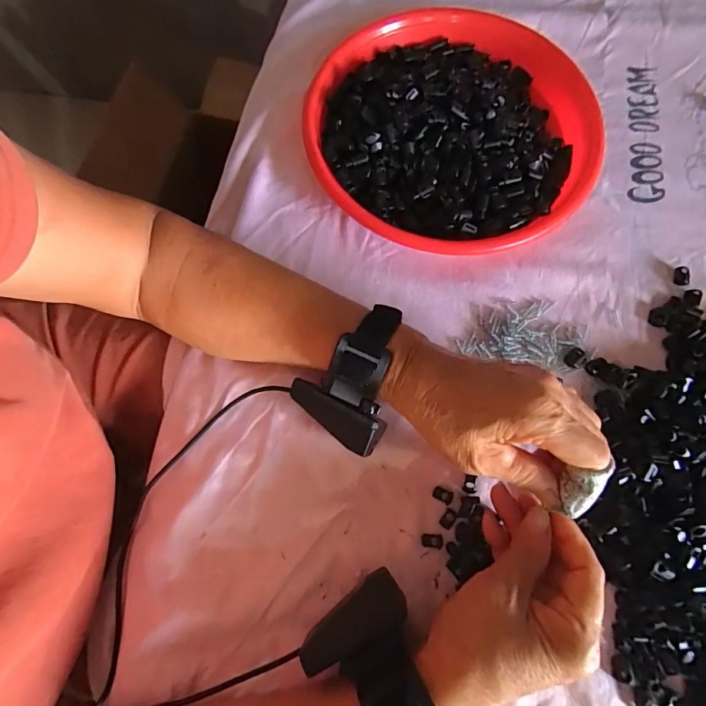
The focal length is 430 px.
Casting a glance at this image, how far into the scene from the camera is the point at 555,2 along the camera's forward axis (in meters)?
0.446

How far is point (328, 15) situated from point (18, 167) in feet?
1.162

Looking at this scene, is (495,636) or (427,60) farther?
(427,60)

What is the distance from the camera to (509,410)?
0.237 meters

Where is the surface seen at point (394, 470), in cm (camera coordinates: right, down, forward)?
(3.1, 8.7, 32.2)

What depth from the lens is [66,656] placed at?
10.47 inches

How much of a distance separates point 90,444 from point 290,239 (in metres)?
0.223

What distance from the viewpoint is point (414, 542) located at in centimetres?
31.0

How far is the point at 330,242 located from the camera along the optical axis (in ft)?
1.235

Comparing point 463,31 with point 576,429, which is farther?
point 463,31

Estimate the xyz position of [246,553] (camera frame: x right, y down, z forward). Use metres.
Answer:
(-0.075, 0.141, 0.303)

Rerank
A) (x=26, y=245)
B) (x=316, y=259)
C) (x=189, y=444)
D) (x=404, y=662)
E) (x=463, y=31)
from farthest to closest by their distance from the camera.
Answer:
(x=463, y=31) → (x=316, y=259) → (x=189, y=444) → (x=404, y=662) → (x=26, y=245)

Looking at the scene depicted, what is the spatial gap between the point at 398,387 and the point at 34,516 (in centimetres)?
23.7

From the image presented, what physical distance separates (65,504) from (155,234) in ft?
0.619

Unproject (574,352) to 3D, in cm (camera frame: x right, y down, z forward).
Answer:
(17.6, 0.0, 34.5)

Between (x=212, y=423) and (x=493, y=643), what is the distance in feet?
0.758

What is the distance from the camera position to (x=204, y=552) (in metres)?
0.305

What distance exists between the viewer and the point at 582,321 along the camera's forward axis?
35.4 centimetres

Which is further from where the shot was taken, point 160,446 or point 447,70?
point 447,70

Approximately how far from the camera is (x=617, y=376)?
336 millimetres

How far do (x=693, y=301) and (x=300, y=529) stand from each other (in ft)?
1.182

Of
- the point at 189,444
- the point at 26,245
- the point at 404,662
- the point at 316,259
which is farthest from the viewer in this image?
the point at 316,259

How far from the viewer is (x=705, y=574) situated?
283 mm
